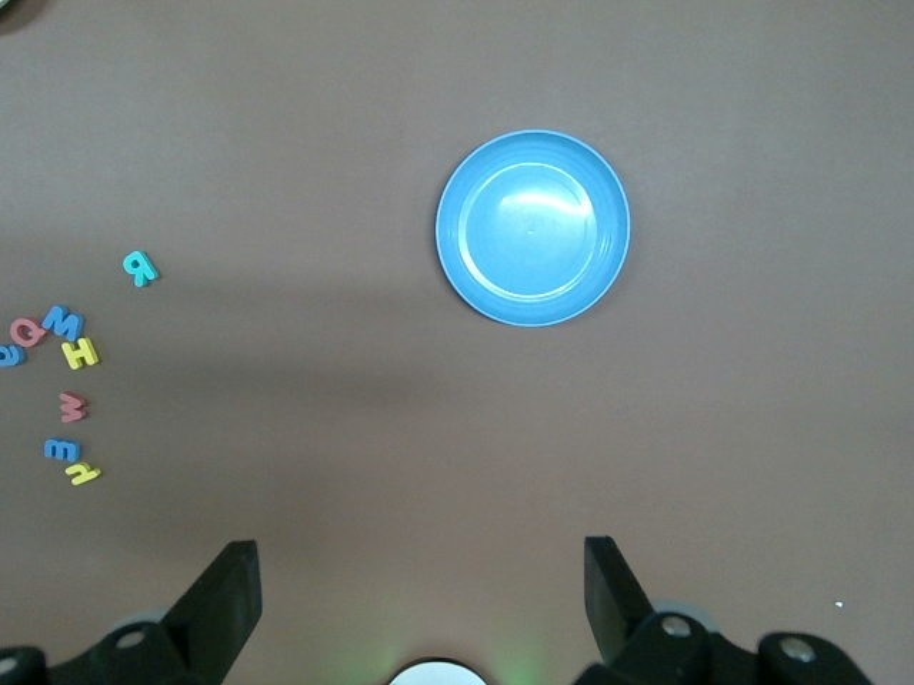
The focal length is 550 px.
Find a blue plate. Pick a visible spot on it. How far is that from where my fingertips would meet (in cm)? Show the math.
Where the fingertips would meet: pixel (423, 545), depth: about 16.4 cm
Blue plate: pixel (531, 231), depth: about 58.0 cm
Ahead = object depth - fingertip depth = 58.0 - 16.4 = 41.6 cm
Right of the fingertips: about 8.6 cm
Down from the fingertips: about -17.8 cm
Total distance = sqrt(ahead^2 + right^2 + down^2) = sqrt(41.6^2 + 8.6^2 + (-17.8)^2) = 46.1 cm
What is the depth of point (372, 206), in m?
0.583
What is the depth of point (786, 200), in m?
0.568
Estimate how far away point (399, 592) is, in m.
0.685
